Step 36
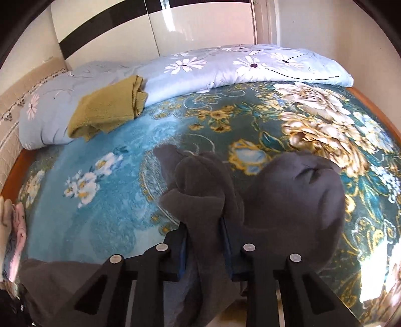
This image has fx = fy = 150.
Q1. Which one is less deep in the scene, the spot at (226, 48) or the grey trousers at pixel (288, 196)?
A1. grey trousers at pixel (288, 196)

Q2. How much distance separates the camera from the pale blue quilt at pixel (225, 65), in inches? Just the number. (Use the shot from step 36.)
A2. 16.9

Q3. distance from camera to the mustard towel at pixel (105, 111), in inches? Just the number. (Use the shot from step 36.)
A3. 13.7

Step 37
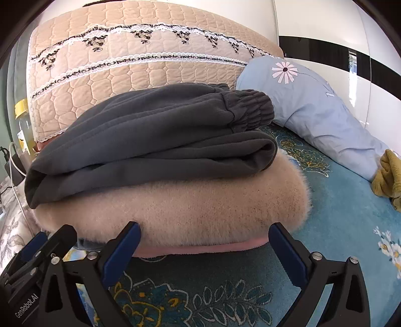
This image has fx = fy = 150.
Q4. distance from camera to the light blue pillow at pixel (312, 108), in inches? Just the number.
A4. 17.3

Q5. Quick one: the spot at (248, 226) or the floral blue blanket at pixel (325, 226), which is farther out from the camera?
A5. floral blue blanket at pixel (325, 226)

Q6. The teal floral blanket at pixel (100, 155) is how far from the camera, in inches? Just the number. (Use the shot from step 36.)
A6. 13.9

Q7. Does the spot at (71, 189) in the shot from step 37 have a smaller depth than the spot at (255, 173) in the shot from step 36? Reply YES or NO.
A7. YES

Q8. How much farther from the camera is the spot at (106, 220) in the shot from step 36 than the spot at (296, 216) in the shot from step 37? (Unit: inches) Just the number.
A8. 5.1

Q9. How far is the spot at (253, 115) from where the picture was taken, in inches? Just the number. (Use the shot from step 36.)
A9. 12.8

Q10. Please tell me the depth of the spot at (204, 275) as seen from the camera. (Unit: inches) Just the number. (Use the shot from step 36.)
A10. 4.2

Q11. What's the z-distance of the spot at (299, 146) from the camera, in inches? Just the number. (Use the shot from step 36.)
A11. 9.8

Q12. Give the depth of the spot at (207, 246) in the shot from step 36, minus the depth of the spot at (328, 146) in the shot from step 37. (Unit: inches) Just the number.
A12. -11.7

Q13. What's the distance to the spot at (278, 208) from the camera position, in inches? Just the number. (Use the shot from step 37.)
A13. 4.1

